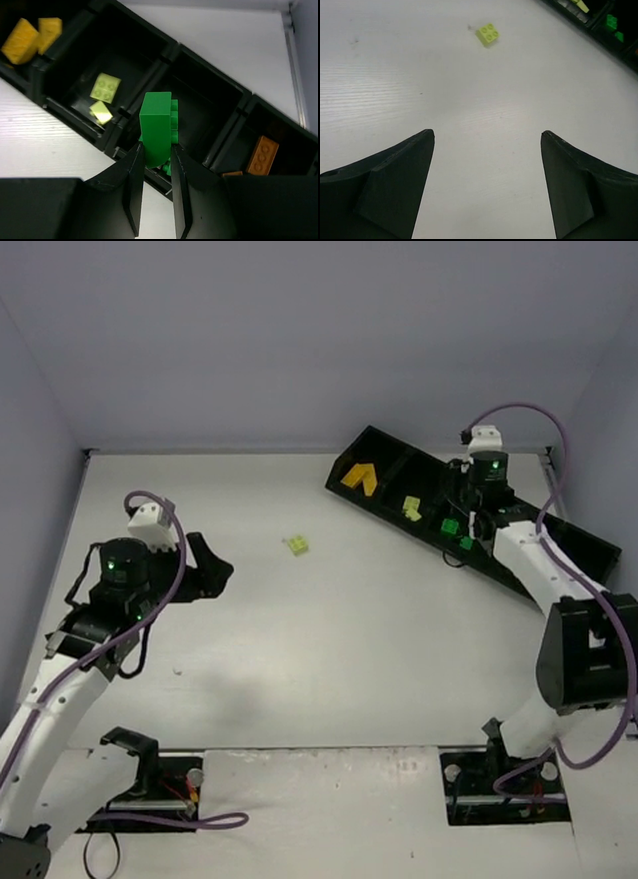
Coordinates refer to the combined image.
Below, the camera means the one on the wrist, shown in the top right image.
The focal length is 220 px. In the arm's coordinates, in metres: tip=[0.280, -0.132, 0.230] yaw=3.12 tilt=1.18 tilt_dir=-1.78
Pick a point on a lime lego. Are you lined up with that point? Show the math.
Lime lego: pixel (487, 33)
Going straight down, the gripper lands at: (434, 152)
Offset right in the picture: about 0.075 m
Offset up in the picture: about 0.216 m
Picture right, in the arm's axes = (cos(yaw), sin(yaw)) = (cos(3.12), sin(3.12)) = (-1.000, 0.022)
Picture up, in the arm's axes = (-sin(yaw), cos(yaw)) = (-0.022, -1.000)
Move = offset right * picture right + offset up * picture up = 0.075 * (-1.000, 0.022) + 0.216 * (-0.022, -1.000) = (-0.080, -0.214) m
Goal = tip + move = (0.280, -0.132) + (-0.080, -0.214) = (0.200, -0.346) m
Length of the move = sqrt((-0.080)^2 + (-0.214)^2) = 0.228 m
Lined up (within 0.02 m)? 0.228 >= 0.02, so no
